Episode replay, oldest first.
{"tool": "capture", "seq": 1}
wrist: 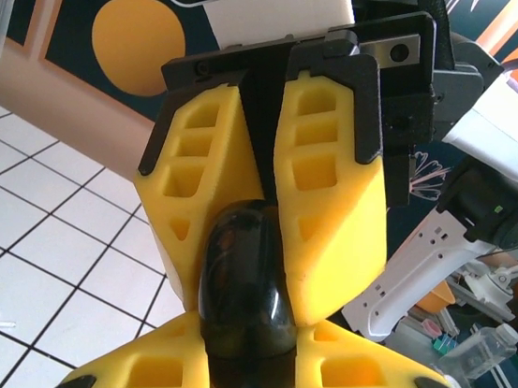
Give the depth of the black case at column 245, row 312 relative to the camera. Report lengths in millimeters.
70 mm

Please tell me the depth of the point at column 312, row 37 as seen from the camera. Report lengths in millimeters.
126 mm

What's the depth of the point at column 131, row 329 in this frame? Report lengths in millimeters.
476 mm

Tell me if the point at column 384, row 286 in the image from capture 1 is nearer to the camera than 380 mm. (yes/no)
No

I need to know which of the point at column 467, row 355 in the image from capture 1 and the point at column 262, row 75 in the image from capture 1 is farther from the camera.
The point at column 467, row 355 in the image from capture 1

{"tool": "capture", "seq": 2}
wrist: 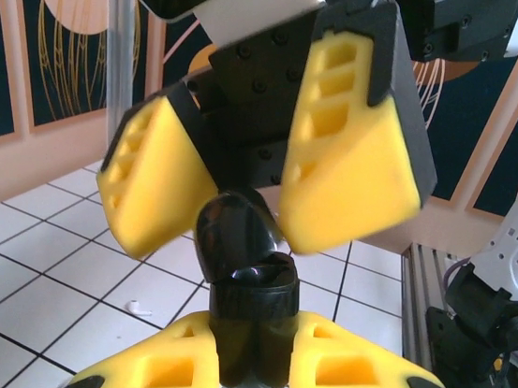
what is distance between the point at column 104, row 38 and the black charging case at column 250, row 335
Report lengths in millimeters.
867 mm

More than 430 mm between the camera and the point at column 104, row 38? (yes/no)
Yes

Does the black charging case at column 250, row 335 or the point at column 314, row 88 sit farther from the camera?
The point at column 314, row 88

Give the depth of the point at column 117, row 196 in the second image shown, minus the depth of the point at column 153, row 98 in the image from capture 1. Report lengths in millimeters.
-600 mm

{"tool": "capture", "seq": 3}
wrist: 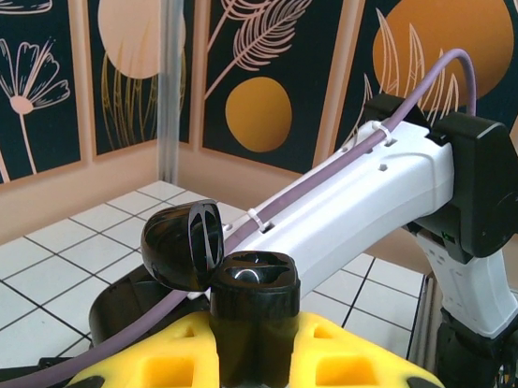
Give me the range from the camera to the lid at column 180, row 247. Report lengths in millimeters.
79 mm

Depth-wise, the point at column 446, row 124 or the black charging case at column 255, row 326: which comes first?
The black charging case at column 255, row 326

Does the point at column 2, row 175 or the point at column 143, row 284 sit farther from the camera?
The point at column 2, row 175

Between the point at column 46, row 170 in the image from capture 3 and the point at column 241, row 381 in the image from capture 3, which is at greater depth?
The point at column 46, row 170 in the image from capture 3

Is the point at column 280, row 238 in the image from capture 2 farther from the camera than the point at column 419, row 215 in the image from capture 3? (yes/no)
No

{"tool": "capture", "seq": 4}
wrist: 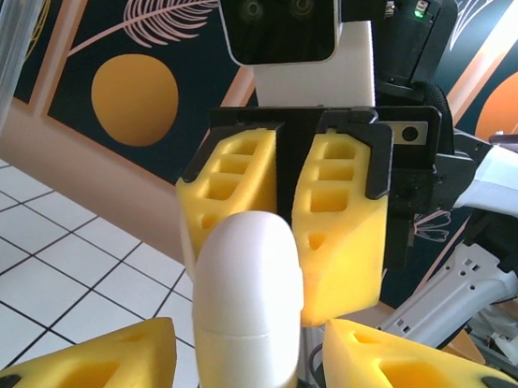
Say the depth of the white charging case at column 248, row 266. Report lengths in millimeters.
70 mm

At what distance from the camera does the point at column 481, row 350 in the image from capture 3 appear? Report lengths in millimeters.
458 mm

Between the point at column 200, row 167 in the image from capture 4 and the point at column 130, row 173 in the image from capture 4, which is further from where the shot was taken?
The point at column 130, row 173 in the image from capture 4

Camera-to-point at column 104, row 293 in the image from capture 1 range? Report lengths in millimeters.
495 mm

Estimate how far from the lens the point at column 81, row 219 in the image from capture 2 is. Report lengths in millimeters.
639 mm

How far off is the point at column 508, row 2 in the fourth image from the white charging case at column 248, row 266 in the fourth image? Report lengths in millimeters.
765 mm

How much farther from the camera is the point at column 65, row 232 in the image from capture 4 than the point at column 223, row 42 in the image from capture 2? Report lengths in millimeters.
461 mm

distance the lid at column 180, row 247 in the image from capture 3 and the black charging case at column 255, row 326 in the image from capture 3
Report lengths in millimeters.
23 mm

